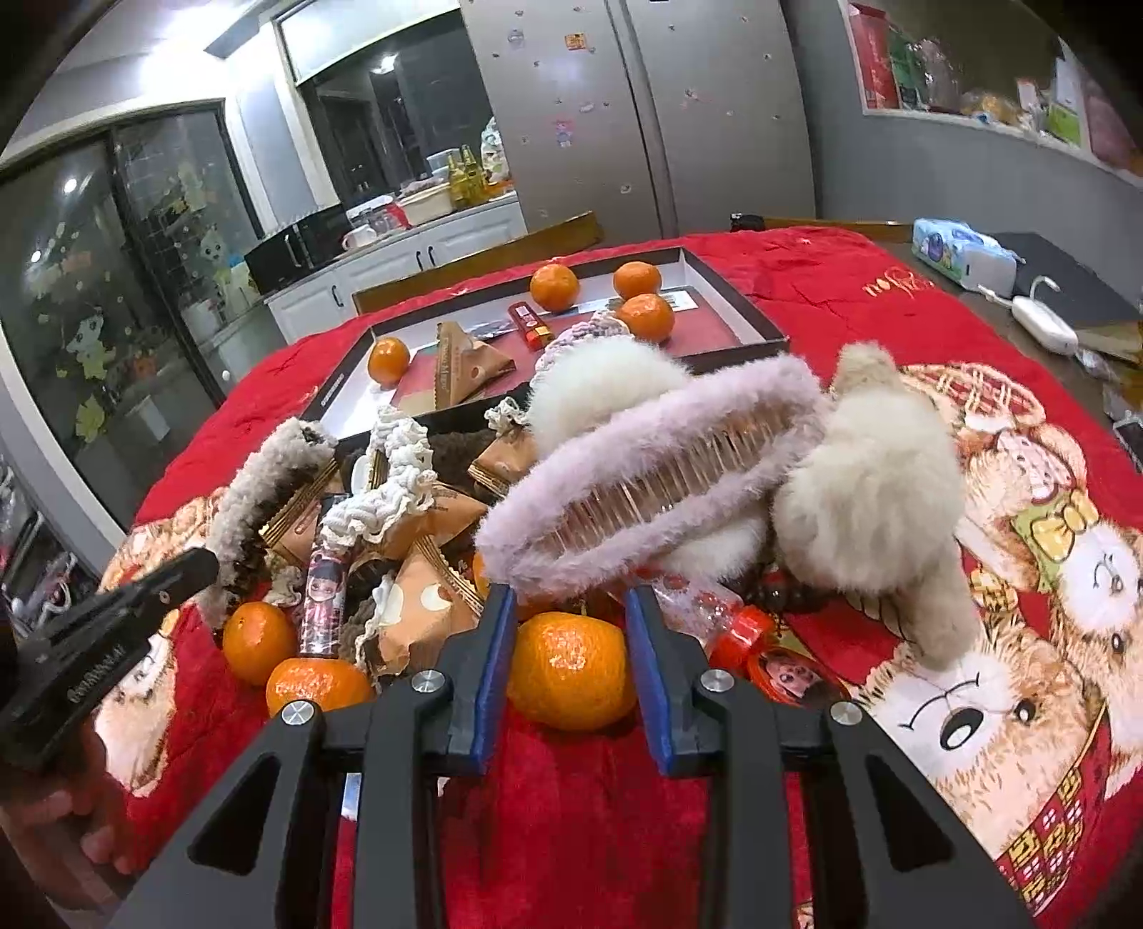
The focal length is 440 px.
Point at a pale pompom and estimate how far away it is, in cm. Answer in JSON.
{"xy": [879, 494], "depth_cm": 9.2}
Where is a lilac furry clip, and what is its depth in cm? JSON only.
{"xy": [644, 465], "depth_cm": 12.8}
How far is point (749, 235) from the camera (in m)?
0.469
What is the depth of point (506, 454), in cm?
18.2
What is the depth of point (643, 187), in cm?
103.4
